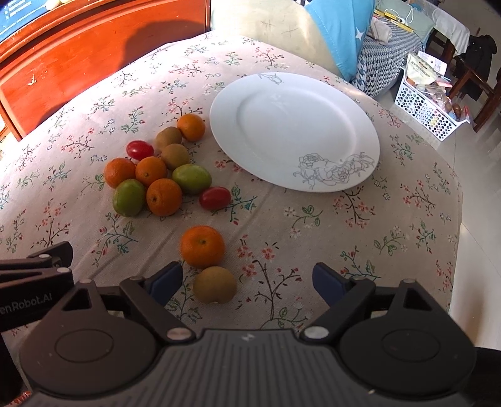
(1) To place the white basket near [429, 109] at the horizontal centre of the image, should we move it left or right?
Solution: Left
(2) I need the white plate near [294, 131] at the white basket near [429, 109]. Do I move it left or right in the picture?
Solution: Right
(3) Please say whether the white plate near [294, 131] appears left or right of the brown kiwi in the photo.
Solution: Right
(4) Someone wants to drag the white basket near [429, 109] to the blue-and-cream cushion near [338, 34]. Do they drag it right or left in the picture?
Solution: Left
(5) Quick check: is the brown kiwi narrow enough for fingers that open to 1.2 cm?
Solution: No
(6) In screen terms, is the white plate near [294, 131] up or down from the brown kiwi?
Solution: Up
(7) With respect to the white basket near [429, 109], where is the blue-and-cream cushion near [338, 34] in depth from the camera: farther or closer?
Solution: Closer
